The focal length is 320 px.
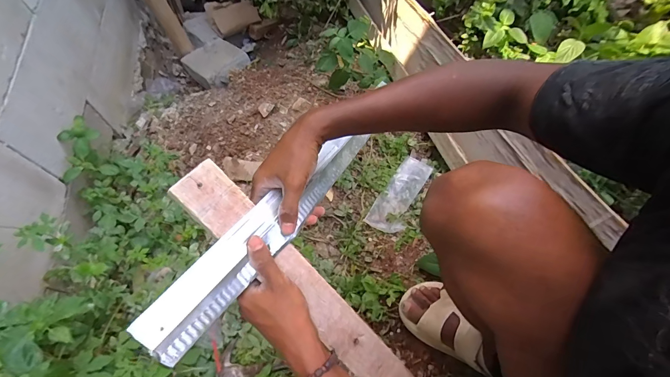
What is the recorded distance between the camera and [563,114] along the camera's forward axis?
0.988 feet

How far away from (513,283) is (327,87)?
793 mm

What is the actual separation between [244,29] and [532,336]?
4.963 ft

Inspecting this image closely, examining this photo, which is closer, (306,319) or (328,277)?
(306,319)

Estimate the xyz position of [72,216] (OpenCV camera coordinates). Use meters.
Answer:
(-0.625, 0.066, 0.758)

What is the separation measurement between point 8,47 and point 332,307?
84.2 centimetres

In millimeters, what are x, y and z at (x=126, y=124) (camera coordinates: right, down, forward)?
(-673, -206, 1031)

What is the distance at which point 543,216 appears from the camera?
0.270 meters

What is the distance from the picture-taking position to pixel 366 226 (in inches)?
31.39

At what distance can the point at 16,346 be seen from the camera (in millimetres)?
413

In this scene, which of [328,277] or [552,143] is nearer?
[552,143]

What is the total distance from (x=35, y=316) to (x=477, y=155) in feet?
2.827

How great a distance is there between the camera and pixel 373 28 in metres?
1.009

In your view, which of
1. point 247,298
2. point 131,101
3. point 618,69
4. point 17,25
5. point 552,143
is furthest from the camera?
point 131,101

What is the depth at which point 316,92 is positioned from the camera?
0.937 metres

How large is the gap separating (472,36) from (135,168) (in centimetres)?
102.1

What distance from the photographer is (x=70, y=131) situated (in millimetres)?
757

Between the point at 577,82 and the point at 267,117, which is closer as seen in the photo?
the point at 577,82

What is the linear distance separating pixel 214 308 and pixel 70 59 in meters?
0.883

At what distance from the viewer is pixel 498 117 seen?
15.15 inches

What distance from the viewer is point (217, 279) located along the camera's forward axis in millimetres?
341

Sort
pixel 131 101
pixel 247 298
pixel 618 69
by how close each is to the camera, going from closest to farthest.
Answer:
pixel 618 69 < pixel 247 298 < pixel 131 101

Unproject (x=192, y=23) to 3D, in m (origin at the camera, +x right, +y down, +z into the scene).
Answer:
(-0.631, -0.732, 1.415)
